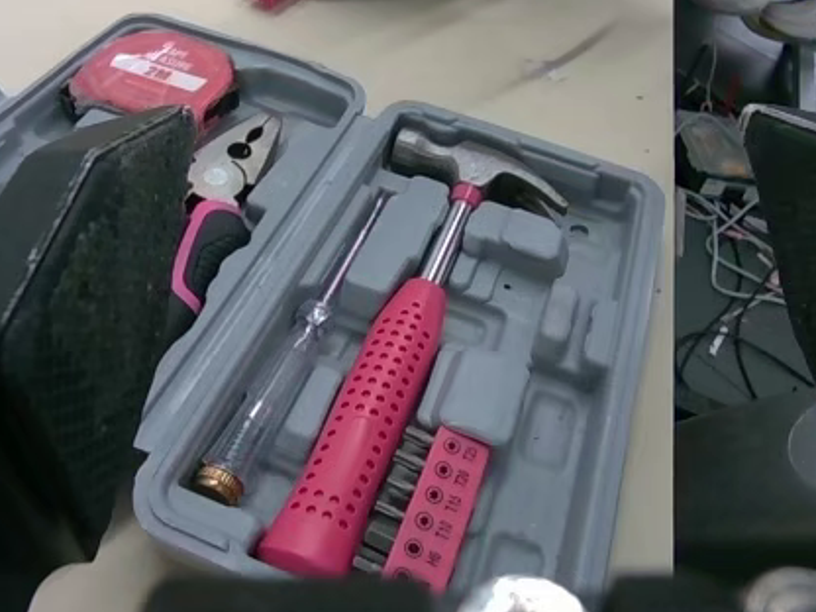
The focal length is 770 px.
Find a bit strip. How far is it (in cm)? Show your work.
Pixel: (424, 503)
Edges: (412, 498), (470, 521)
Size in pixels = √((470 − 412)² + (521 − 498)²) = 62 px
Actual size ≈ 1.7 cm
Depth = focal length × actual size ÷ size in pixels = 770 × 1.7 ÷ 62 = 21.1 cm
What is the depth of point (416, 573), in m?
0.193
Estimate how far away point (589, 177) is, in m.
0.310
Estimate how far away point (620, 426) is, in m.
0.235
